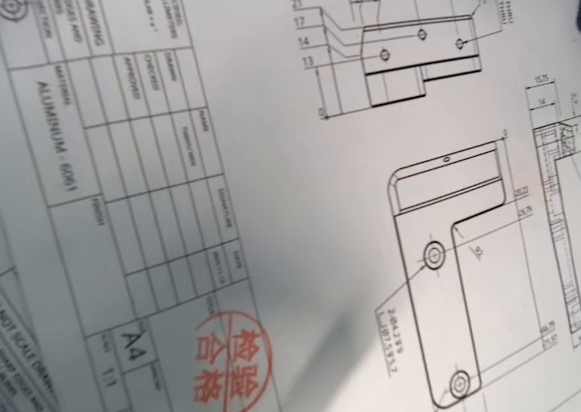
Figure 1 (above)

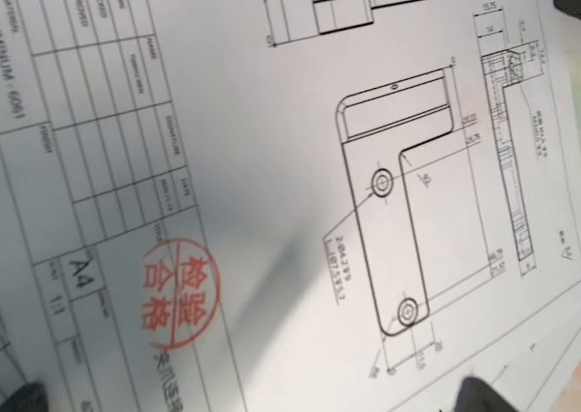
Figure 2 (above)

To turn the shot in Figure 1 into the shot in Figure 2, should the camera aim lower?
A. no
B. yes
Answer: B
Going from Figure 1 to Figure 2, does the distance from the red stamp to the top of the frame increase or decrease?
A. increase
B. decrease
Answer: B
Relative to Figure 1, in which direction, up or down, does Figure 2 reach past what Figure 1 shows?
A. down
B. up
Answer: A
